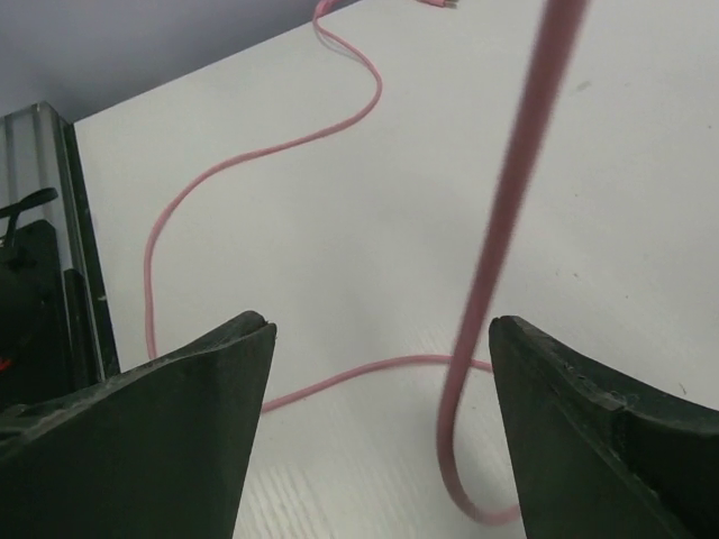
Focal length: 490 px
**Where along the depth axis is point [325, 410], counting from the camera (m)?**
Roughly 0.298 metres

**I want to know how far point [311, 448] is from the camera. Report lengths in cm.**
Roughly 28.7 centimetres

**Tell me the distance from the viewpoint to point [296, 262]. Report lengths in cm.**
Roughly 36.3 centimetres

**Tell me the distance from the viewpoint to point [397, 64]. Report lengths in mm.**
Roughly 470 millimetres

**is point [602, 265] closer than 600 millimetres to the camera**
Yes

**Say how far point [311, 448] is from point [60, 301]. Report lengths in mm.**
Roughly 231 millimetres

